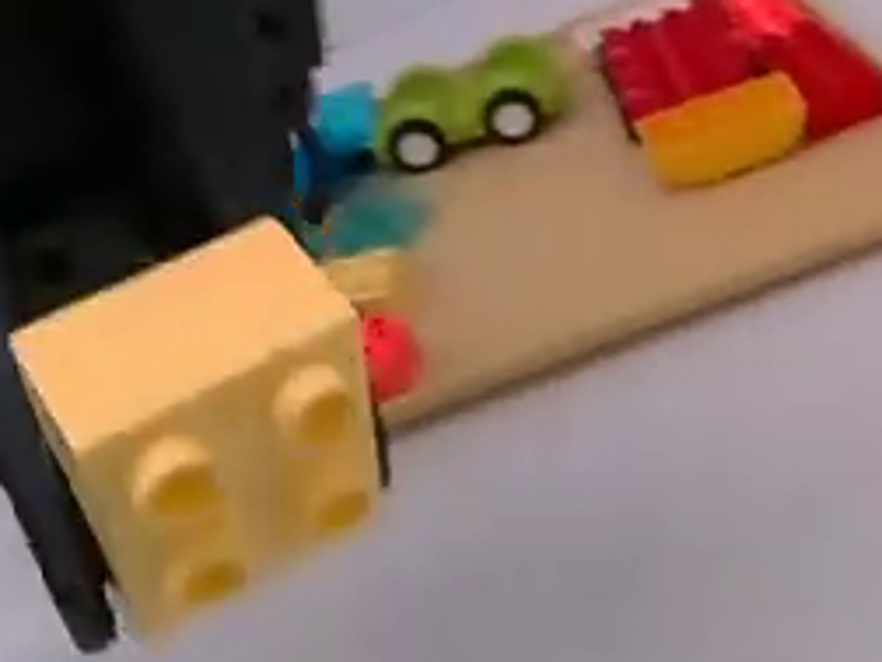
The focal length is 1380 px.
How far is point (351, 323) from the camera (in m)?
0.140
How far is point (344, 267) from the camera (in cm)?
58.9
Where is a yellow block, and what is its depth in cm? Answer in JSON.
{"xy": [201, 387], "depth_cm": 13.4}
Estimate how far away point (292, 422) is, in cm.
13.7
